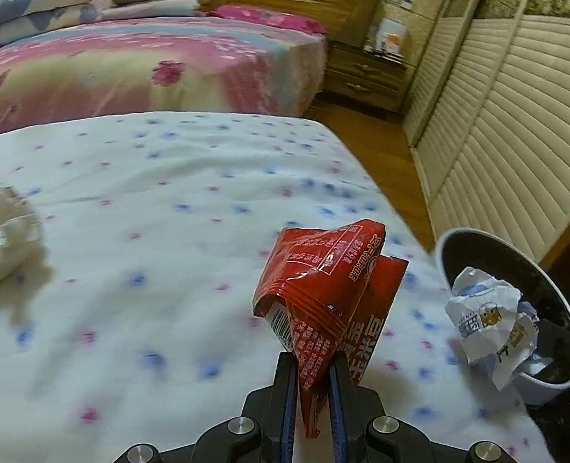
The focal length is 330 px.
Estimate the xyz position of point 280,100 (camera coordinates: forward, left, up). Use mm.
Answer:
(948, 18, 397)

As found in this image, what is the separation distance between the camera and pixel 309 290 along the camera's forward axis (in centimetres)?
10.1

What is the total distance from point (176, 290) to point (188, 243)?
3.8 cm

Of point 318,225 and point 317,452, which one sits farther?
point 318,225

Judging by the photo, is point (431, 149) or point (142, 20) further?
point (431, 149)

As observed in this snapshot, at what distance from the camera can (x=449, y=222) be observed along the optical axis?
1.086 metres

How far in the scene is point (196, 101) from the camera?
1.873 feet

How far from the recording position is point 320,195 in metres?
0.267

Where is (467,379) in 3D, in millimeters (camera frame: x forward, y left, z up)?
(156, -105, -83)

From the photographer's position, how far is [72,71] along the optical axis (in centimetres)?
56.2

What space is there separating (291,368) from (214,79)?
604mm

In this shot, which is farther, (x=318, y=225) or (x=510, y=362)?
(x=318, y=225)

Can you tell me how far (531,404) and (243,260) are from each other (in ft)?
0.829

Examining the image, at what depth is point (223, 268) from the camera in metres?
0.188

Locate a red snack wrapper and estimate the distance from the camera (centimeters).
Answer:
(329, 286), 10.2 centimeters

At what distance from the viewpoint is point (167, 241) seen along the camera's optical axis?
0.197 meters

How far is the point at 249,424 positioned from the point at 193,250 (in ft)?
0.449

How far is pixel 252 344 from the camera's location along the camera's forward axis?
153mm
